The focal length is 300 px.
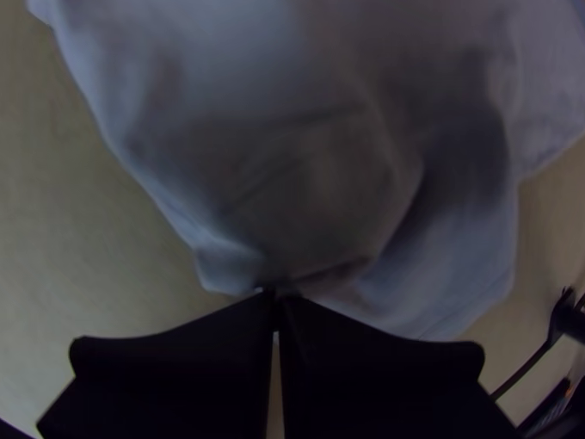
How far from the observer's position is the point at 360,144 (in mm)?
122

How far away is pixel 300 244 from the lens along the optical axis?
0.119 meters

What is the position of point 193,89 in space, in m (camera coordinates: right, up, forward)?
(-0.040, 0.054, 0.110)

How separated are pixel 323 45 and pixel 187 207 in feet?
0.300

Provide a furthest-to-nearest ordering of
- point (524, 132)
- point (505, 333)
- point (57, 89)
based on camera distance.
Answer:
point (505, 333) > point (524, 132) > point (57, 89)

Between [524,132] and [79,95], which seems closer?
[79,95]

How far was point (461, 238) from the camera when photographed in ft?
0.456

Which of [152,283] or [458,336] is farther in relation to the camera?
[458,336]

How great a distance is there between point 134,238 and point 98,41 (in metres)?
0.095

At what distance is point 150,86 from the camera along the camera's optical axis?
10.5cm

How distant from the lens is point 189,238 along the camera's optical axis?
12.0 cm

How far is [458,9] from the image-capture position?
120 millimetres

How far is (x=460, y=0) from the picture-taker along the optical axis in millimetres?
119

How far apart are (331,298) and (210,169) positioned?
77 millimetres

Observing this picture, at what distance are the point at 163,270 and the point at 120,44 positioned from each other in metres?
0.106

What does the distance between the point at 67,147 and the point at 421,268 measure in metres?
0.180

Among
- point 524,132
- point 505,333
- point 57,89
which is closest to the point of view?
point 57,89

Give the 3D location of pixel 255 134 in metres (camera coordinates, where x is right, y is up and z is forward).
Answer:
(-0.014, 0.034, 0.115)

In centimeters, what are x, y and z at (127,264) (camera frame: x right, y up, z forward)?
(-7.3, -2.0, 11.8)

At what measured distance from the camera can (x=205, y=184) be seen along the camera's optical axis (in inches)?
4.42

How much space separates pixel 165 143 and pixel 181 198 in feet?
0.078

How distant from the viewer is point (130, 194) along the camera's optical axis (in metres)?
0.115
